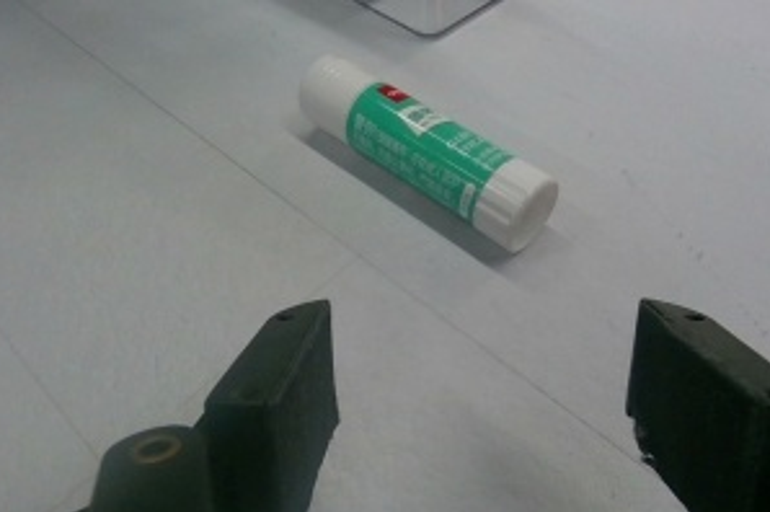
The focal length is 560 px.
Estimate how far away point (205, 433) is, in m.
0.070
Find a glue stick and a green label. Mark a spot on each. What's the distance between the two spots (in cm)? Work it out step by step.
Glue stick: pixel (492, 187), depth ≈ 16.5 cm
Green label: pixel (432, 151), depth ≈ 17.3 cm
Difference in the image plane ≈ 2.2 cm
Depth difference = 17.3 − 16.5 = 0.8 cm
Distance = √(difference in the image plane² + depth difference²) = √(2.2² + 0.8²) = 2.3 cm
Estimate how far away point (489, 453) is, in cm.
14.7
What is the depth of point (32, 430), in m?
0.153
